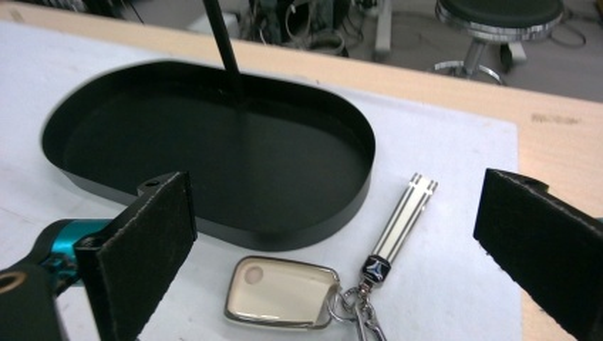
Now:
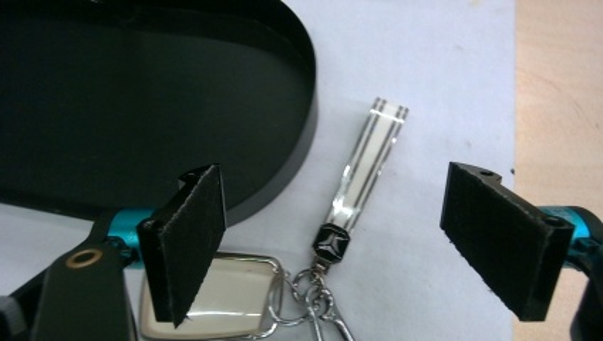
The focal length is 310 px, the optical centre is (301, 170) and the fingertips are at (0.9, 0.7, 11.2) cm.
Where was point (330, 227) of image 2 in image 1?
[375, 258]
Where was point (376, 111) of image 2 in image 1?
[413, 184]
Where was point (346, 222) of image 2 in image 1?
[388, 255]
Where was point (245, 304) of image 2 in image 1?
[307, 302]
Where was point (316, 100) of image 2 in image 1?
[371, 170]
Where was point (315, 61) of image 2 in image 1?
[374, 143]
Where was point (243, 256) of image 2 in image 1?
[310, 265]
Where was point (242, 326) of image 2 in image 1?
[304, 317]
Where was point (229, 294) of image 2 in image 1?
[296, 293]
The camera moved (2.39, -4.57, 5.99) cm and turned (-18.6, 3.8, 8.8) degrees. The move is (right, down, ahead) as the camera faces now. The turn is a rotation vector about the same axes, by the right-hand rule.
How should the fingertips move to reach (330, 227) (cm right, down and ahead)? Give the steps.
Same point in image 1: (375, 258)
Lens distortion: small
With the camera's turn undone = (375, 258) rotated by (18.6, -3.8, -8.8) degrees = (356, 145)
Shift in y = 145 − 227 = -82 px
Pixels from centre = 145 − 170 = -25 px
Depth = (focal length × move down − pixels from centre × move ahead) ÷ shift = (310 × (-4.57) − (-25) × 5.99) ÷ (-82) = (-1416.7 − (-149.75)) ÷ (-82) = -1266.95 ÷ (-82) = 15.5 cm
Right of the camera = (x − centre x) × depth ÷ focal length = (330 − 301) × 15.5 ÷ 310 = 1.4 cm
Down from the camera = (y − centre y) × depth ÷ focal length = (227 − 170) × 15.5 ÷ 310 = 2.9 cm
From the fingertips = (right, down, depth) − fingertips = (1.4, 2.9, 15.5) − (0.9, 0.7, 11.2) = (0.5, 2.2, 4.3) cm
Would closing now pinch that exact spot? no
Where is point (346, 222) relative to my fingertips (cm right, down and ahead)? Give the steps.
Same point in image 1: (388, 255)
Lens distortion: small
With the camera's turn undone = (388, 255) rotated by (18.6, -3.8, -8.8) degrees = (368, 140)
Shift in y = 140 − 222 = -82 px
Pixels from centre = 140 − 170 = -30 px
Depth = (focal length × move down − pixels from centre × move ahead) ÷ shift = (310 × (-4.57) − (-30) × 5.99) ÷ (-82) = (-1416.7 − (-179.7)) ÷ (-82) = -1237 ÷ (-82) = 15.1 cm
Right of the camera = (x − centre x) × depth ÷ focal length = (346 − 301) × 15.1 ÷ 310 = 2.2 cm
Down from the camera = (y − centre y) × depth ÷ focal length = (222 − 170) × 15.1 ÷ 310 = 2.5 cm
From the fingertips = (right, down, depth) − fingertips = (2.2, 2.5, 15.1) − (0.9, 0.7, 11.2) = (1.3, 1.8, 3.9) cm
Would closing now pinch that exact spot? no
